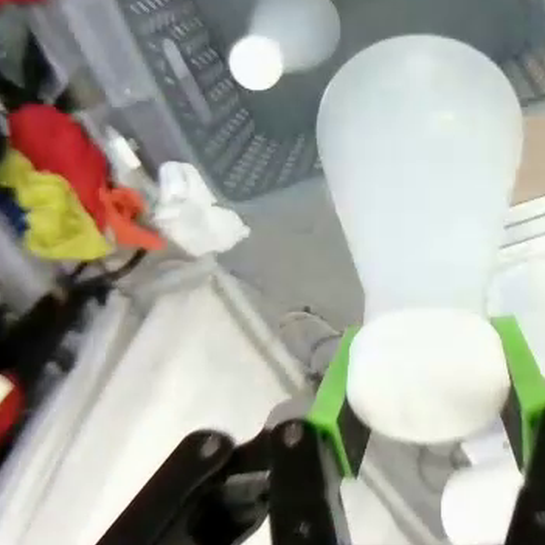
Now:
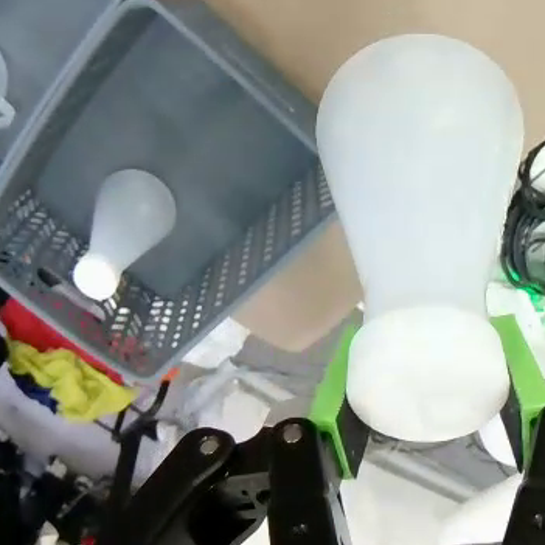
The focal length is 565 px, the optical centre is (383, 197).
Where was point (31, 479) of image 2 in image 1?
out of view
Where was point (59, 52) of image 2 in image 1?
out of view
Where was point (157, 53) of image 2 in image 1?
out of view
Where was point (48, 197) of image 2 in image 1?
out of view
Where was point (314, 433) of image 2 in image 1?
on the gripper
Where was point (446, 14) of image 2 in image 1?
out of view
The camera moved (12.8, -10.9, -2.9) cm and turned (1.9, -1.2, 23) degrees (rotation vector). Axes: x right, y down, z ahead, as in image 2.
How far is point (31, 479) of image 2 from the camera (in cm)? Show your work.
Same point in image 1: out of view, so can't triangulate
Depth ~ 199.6 cm
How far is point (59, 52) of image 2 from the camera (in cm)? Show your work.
Same point in image 1: out of view, so can't triangulate
Depth ~ 46.3 cm
